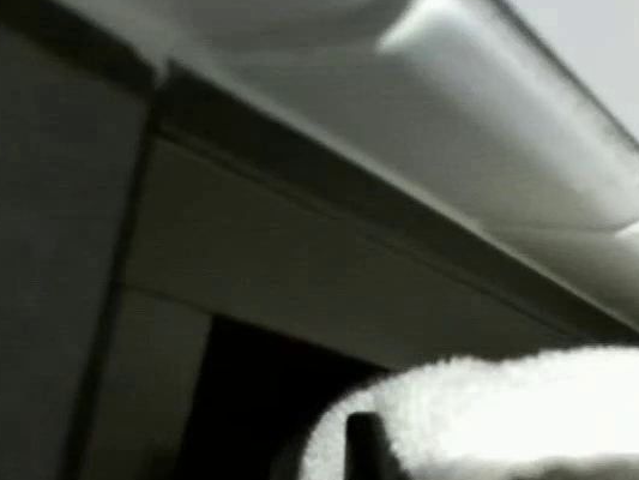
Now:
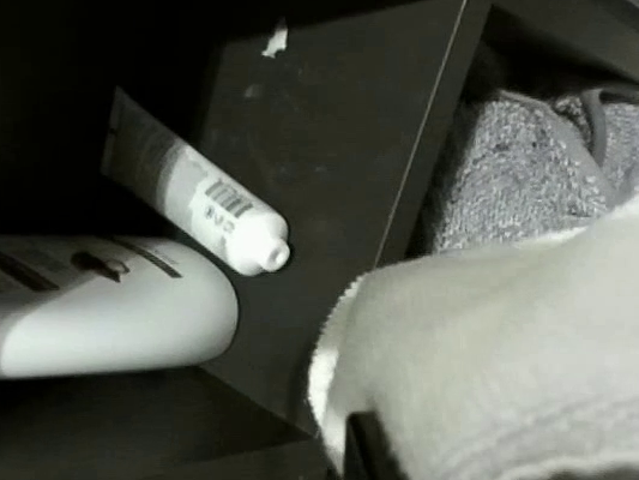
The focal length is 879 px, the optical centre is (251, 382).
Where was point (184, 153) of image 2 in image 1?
out of view
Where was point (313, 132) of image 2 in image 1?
out of view
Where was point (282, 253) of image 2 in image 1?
out of view
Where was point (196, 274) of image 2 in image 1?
out of view
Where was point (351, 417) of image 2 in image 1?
on the gripper
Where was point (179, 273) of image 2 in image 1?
out of view
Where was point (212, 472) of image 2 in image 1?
out of view
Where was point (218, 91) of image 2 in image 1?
out of view
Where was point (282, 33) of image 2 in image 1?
out of view
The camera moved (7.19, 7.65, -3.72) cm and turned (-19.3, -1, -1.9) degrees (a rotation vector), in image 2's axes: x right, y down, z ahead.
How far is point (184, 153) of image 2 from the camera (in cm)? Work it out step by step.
In image 1: out of view, so can't triangulate
Estimated depth: about 39.8 cm
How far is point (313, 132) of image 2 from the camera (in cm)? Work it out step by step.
In image 1: out of view, so can't triangulate
Estimated depth: about 37.1 cm
